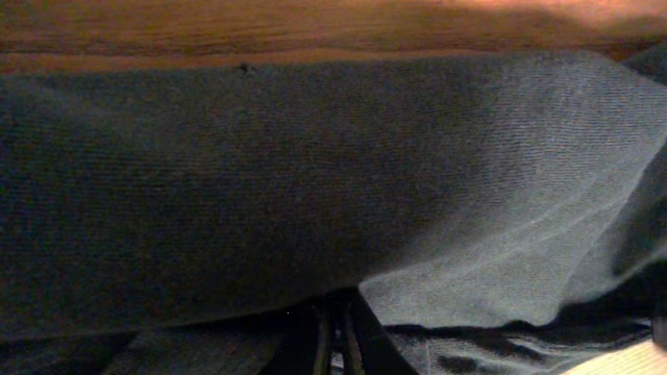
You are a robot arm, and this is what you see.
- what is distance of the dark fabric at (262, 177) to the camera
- About 7.0 cm.
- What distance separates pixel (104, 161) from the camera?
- That's 6.4 cm.
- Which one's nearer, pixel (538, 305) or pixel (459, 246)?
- Pixel (459, 246) is in front.
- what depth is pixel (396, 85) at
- Around 7.9 cm.
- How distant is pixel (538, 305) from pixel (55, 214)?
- It comes to 14.2 cm.
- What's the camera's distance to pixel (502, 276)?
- Its depth is about 11.0 cm.
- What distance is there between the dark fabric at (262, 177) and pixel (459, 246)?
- ~5.7 cm
